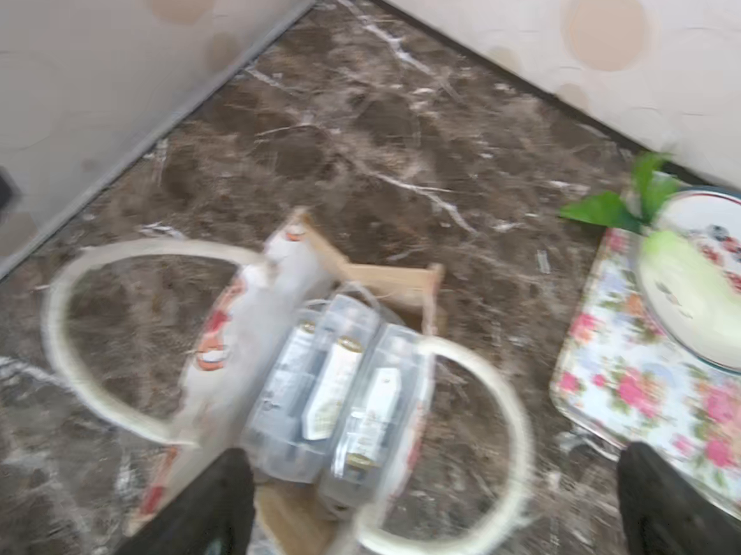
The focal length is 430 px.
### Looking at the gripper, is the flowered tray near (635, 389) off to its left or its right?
right

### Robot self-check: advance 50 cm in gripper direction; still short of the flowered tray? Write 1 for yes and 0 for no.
0

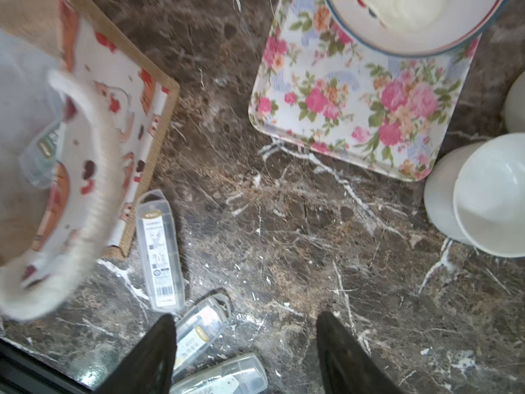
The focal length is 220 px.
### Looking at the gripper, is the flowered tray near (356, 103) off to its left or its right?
right

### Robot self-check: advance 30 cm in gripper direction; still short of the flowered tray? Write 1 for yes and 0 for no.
0

